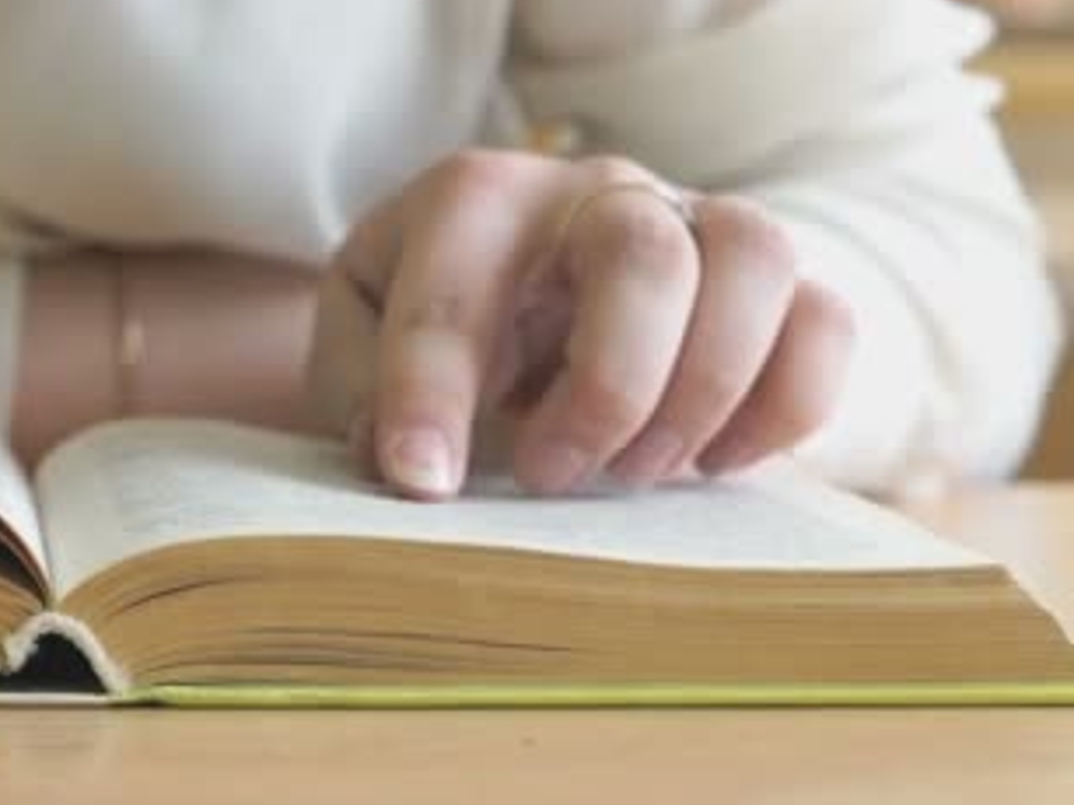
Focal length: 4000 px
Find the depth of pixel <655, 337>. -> ~592 millimetres
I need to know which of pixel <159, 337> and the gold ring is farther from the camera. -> pixel <159, 337>
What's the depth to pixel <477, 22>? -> ~742 millimetres
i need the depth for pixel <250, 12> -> ~720 millimetres
